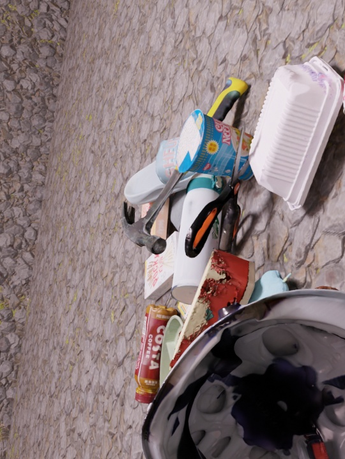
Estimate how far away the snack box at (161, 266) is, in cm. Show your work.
Edges: (176, 231), (145, 299)
True span across the line of sight ≈ 14.5 cm
Span in the image = √((176 - 145)² + (299 - 231)²) = 75 px
Focal length ≈ 590 px
Distance = focal length × true span / span in the image = 590 × 14.5 / 75 = 114.1 cm
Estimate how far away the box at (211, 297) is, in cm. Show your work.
Edges: (219, 250), (174, 366)
True span across the line of sight ≈ 16.6 cm
Span in the image = √((219 - 174)² + (366 - 250)²) = 124 px
Distance = focal length × true span / span in the image = 590 × 16.6 / 124 = 79.0 cm
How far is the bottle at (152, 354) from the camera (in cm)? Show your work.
Edges: (163, 305), (138, 402)
True span across the line of sight ≈ 18.2 cm
Span in the image = √((163 - 138)² + (402 - 305)²) = 100 px
Distance = focal length × true span / span in the image = 590 × 18.2 / 100 = 107.4 cm
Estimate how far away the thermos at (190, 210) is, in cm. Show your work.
Edges: (209, 176), (187, 304)
True span across the line of sight ≈ 20.9 cm
Span in the image = √((209 - 187)² + (304 - 176)²) = 130 px
Distance = focal length × true span / span in the image = 590 × 20.9 / 130 = 94.9 cm
